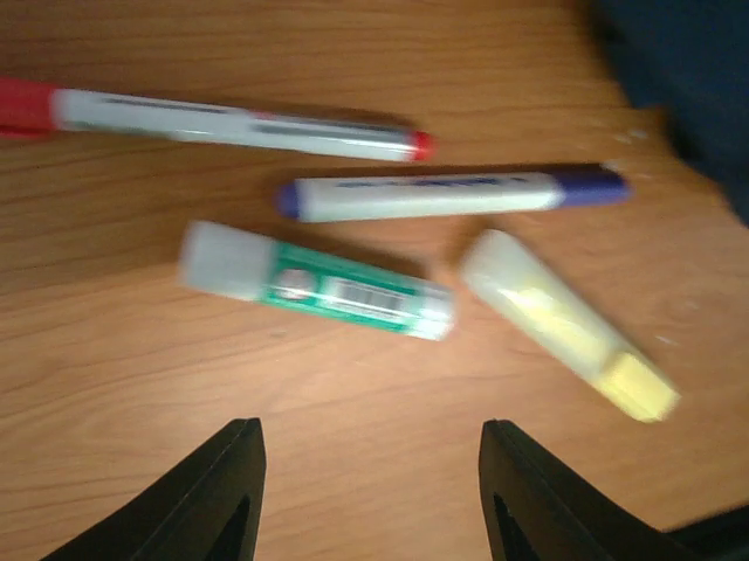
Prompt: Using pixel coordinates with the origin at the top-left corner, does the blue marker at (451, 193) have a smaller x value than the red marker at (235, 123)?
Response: No.

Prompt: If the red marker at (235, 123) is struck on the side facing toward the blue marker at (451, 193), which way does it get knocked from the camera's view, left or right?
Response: Left.

